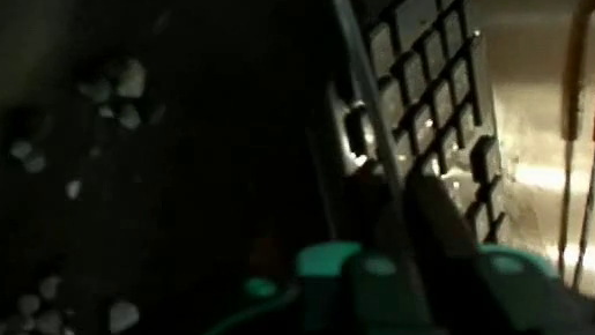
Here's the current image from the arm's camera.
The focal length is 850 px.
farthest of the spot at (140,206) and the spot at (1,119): the spot at (140,206)
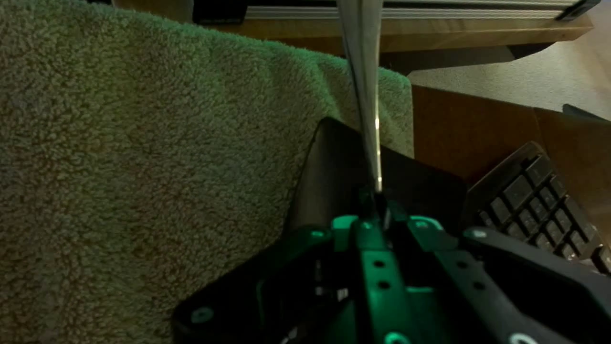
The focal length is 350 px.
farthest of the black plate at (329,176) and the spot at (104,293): the black plate at (329,176)
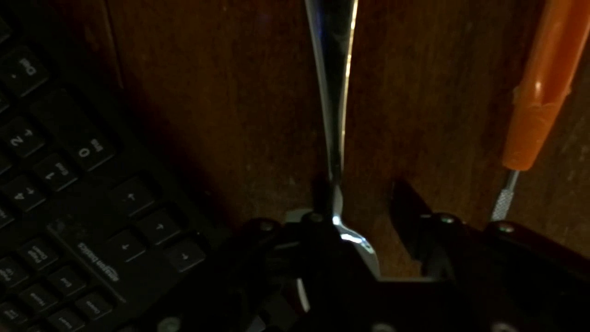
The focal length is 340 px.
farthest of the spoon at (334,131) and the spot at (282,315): the spot at (282,315)
